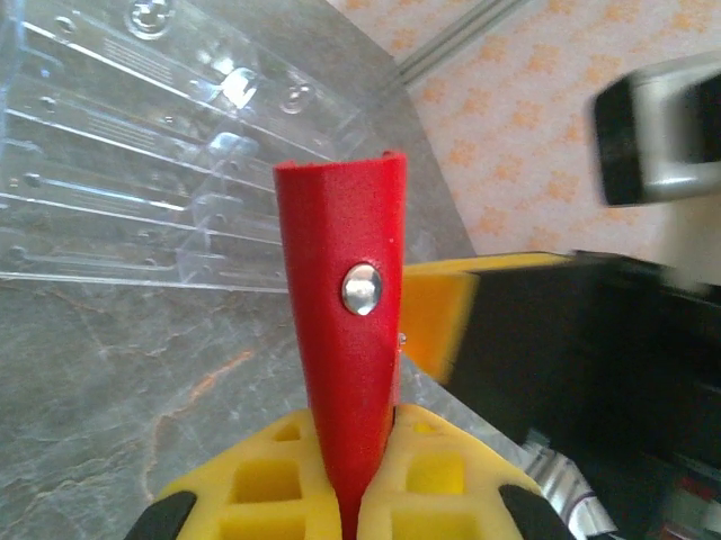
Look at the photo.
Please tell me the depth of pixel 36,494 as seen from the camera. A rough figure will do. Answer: Approximately 0.17 meters.
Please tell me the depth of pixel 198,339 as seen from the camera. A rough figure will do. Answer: Approximately 0.25 meters.
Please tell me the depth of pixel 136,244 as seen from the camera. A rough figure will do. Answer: Approximately 0.24 meters.
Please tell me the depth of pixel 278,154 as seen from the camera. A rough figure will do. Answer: Approximately 0.39 meters.
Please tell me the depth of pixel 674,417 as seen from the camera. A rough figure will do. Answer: Approximately 0.11 meters.
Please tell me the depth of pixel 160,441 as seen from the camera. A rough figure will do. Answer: Approximately 0.21 meters.
